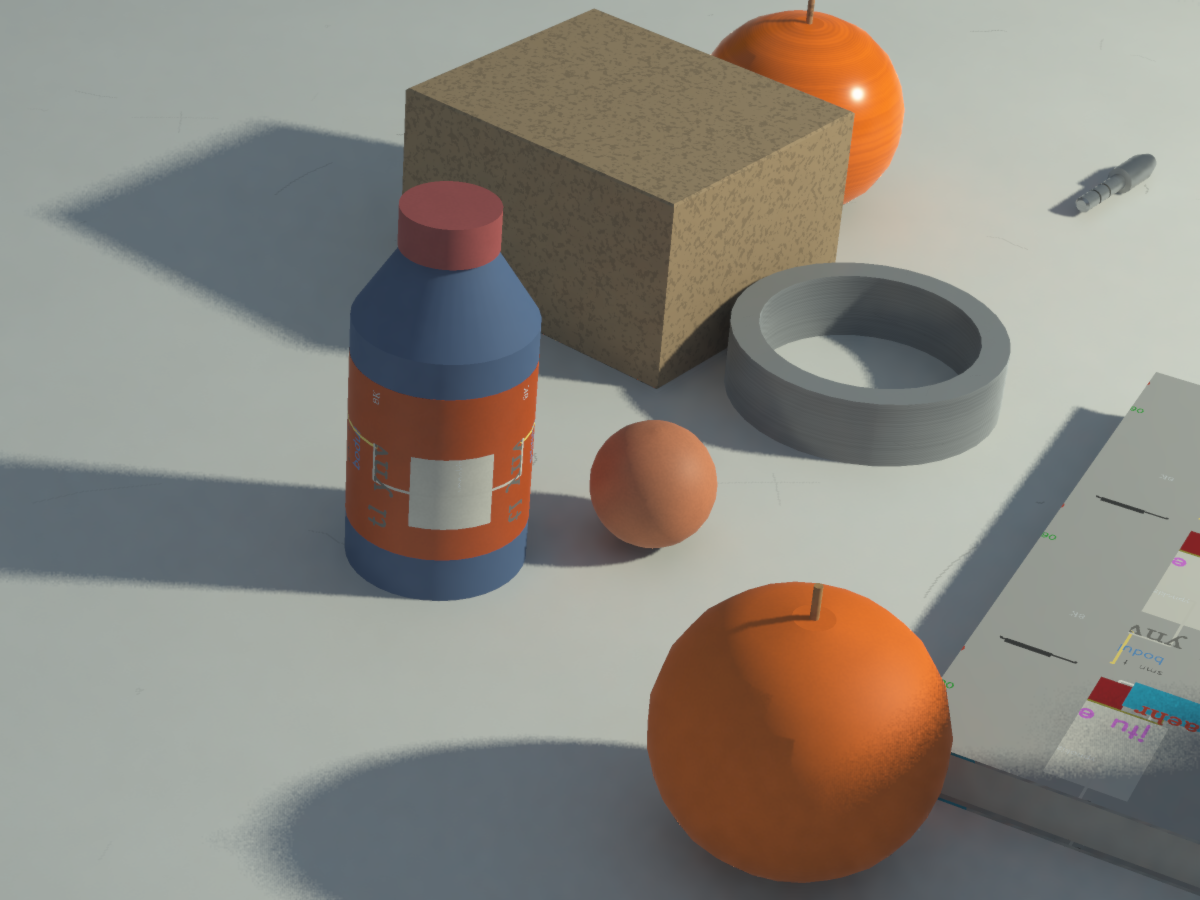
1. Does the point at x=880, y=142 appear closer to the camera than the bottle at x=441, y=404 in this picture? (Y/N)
N
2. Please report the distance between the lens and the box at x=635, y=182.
Looks like 92.9 centimetres.
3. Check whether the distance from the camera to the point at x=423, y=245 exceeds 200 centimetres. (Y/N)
N
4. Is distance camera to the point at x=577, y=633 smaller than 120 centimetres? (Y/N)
Y
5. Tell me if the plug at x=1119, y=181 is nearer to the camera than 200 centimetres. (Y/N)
Y
